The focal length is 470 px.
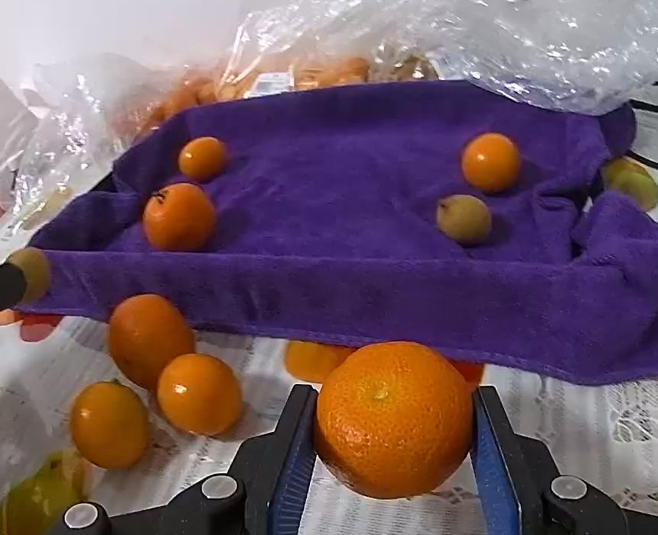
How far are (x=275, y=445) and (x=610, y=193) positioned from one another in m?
0.161

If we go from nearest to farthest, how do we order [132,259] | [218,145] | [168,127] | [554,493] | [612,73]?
[554,493]
[132,259]
[612,73]
[218,145]
[168,127]

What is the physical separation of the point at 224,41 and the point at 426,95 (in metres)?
0.337

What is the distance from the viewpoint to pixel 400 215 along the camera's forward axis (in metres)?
0.244

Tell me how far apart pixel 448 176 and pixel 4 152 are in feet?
2.070

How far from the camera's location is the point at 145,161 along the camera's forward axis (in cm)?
35.1

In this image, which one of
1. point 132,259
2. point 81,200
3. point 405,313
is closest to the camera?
point 405,313

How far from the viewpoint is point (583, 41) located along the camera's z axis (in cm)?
26.5

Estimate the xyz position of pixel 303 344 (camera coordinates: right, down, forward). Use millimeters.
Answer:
(-11, 32, 198)

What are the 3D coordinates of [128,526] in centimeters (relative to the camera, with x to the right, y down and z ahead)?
(-4.0, 4.8, 7.3)

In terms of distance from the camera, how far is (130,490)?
15.8cm

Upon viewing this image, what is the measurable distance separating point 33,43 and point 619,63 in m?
0.815

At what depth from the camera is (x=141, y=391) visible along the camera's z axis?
0.647ft

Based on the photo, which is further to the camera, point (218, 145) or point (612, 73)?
point (218, 145)

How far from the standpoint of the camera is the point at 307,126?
355mm

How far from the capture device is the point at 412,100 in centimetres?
31.8

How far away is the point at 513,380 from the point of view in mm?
158

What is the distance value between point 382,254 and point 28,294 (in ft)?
0.556

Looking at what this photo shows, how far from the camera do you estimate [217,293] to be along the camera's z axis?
0.659 ft

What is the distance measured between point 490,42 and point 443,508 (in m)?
0.311

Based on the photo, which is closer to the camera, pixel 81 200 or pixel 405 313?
pixel 405 313

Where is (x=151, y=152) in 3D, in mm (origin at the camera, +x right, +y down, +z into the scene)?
(-147, -93, 357)

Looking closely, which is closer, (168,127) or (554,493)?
(554,493)
